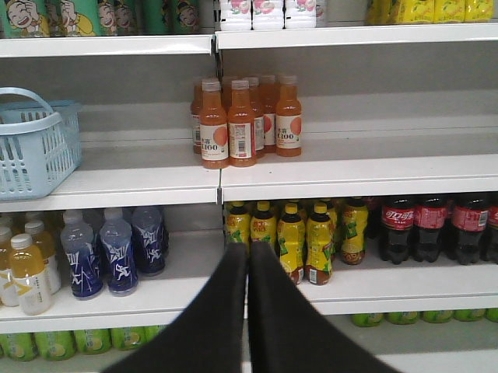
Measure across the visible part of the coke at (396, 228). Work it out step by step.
Physical size ≈ 6.8 cm
Endpoints: (382, 227), (409, 230)
Size in the image = √((409 − 382)² + (230 − 227)²) = 27 px
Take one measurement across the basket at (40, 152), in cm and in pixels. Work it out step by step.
Physical size ≈ 18.8 cm
Endpoints: (40, 98), (40, 196)
Size in the image = 196 − 98 = 98 px
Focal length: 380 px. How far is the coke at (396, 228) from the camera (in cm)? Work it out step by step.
Distance = focal length × physical size ÷ size in the image = 380 × 6.8 ÷ 27 = 95.7 cm
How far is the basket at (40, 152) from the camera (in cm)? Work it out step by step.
Distance = focal length × physical size ÷ size in the image = 380 × 18.8 ÷ 98 = 72.9 cm
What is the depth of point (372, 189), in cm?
80.2
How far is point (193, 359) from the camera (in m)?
0.060
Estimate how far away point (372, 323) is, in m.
1.155
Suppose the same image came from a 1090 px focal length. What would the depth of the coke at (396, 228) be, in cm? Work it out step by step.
Distance = focal length × physical size ÷ size in the image = 1090 × 6.8 ÷ 27 = 274.5 cm
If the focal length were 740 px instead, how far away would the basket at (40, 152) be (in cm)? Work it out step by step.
Distance = focal length × physical size ÷ size in the image = 740 × 18.8 ÷ 98 = 142.0 cm
